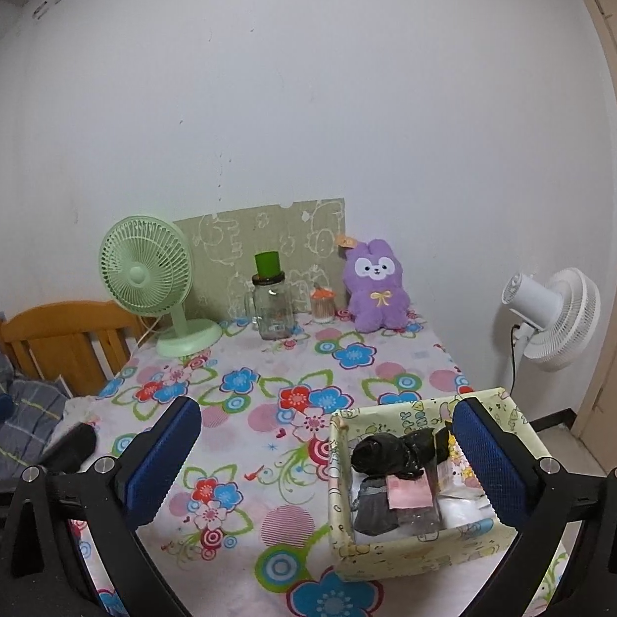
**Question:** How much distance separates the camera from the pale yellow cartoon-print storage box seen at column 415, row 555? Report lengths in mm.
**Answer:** The pale yellow cartoon-print storage box seen at column 415, row 555 sits about 160 mm away.

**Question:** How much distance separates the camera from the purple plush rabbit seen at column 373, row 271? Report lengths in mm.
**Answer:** The purple plush rabbit seen at column 373, row 271 sits about 667 mm away.

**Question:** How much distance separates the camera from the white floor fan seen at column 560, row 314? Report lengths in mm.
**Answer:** The white floor fan seen at column 560, row 314 sits about 598 mm away.

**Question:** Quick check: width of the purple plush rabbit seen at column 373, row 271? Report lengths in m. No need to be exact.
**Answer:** About 0.12 m.

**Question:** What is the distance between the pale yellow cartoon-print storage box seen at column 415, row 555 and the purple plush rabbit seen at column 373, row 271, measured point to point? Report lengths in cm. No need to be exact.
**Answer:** It's about 57 cm.

